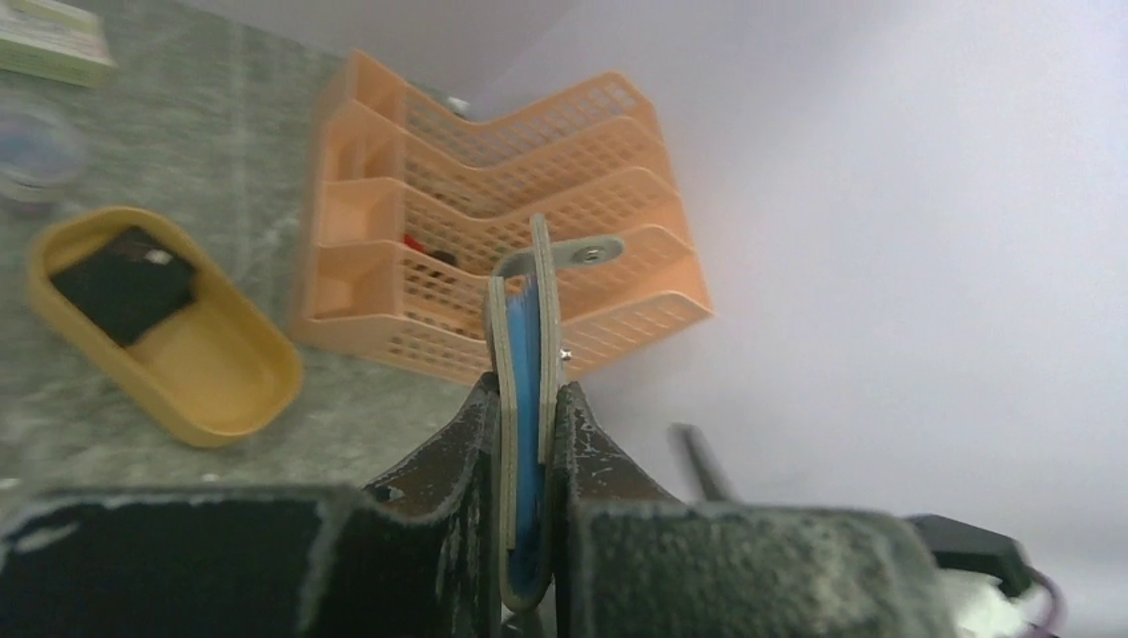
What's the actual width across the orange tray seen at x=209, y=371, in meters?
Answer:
0.112 m
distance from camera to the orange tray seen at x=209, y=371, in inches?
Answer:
17.9 in
